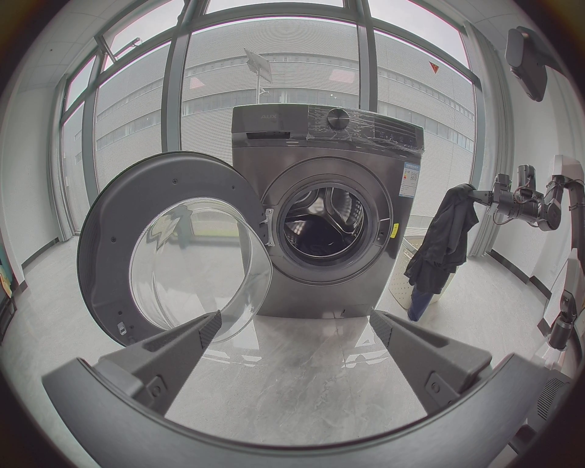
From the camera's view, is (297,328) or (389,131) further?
(297,328)

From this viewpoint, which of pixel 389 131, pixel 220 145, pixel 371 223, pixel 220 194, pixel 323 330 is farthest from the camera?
pixel 220 145

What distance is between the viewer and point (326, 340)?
0.590 m

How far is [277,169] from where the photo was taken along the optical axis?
1.402 feet

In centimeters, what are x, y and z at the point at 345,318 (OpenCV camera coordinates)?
(25.7, 41.4, 69.3)

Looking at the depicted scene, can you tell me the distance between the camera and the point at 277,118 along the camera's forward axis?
36.1 cm

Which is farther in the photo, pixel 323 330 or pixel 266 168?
pixel 323 330

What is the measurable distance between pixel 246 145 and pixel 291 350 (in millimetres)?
743

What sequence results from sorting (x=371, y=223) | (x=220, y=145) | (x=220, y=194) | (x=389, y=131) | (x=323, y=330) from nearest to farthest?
(x=220, y=194), (x=389, y=131), (x=371, y=223), (x=323, y=330), (x=220, y=145)

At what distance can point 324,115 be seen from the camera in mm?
357

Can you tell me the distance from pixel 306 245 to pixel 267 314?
378 mm

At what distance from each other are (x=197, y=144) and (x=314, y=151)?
45.40 inches

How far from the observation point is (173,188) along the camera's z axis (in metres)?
0.212

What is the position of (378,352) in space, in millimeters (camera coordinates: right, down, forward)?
(361, 503, 514)

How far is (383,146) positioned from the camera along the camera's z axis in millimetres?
377

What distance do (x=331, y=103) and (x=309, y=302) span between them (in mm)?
1251

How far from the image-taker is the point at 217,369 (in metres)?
0.443

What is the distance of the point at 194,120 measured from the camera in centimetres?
97.1

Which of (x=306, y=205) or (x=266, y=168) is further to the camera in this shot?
(x=306, y=205)

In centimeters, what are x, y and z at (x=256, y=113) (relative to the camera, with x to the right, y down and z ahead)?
(-9.6, -32.1, 35.7)

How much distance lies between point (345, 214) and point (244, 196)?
565 mm

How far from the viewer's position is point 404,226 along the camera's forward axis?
18.99 inches

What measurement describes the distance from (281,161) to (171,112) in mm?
1215
